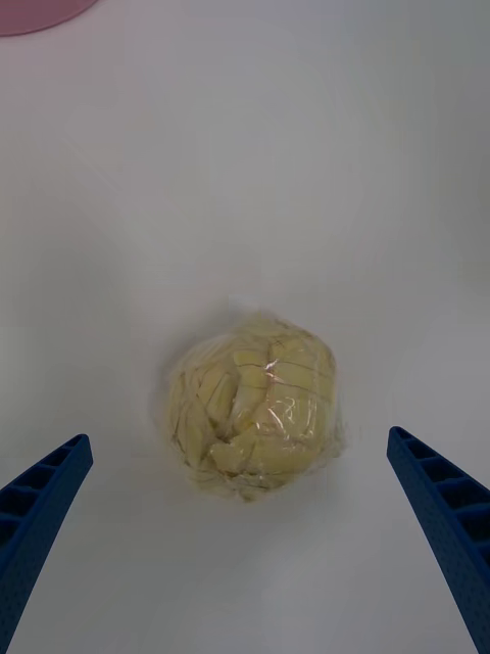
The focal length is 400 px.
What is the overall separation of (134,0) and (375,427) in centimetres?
26.0

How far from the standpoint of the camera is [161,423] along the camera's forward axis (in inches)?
6.86

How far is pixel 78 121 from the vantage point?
0.199 m

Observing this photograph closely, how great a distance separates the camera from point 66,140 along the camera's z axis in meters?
0.196

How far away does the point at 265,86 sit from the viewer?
0.221 m

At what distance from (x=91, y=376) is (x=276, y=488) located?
0.305ft

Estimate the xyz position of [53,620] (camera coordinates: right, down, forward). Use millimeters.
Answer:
(-73, 112, 153)

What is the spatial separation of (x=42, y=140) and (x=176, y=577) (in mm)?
208

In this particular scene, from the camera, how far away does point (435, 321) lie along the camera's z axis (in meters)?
0.205

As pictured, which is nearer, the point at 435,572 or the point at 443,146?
the point at 435,572

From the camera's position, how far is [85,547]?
0.525 ft

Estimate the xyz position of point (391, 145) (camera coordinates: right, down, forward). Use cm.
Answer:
(8.4, -10.4, 22.6)

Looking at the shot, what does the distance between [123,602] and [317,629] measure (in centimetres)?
8.2

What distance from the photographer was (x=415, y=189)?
0.221 metres

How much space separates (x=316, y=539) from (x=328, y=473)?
0.028 meters

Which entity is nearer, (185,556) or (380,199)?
(185,556)

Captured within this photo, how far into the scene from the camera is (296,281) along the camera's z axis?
19.8 cm

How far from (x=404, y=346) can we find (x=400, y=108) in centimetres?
14.2

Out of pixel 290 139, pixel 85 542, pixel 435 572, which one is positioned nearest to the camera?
pixel 85 542

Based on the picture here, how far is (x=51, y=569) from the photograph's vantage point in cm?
15.7

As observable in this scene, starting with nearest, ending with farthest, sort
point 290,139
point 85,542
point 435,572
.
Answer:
point 85,542, point 435,572, point 290,139

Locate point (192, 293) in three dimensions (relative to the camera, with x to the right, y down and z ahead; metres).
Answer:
(-0.024, -0.017, 0.188)

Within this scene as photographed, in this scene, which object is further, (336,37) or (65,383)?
(336,37)
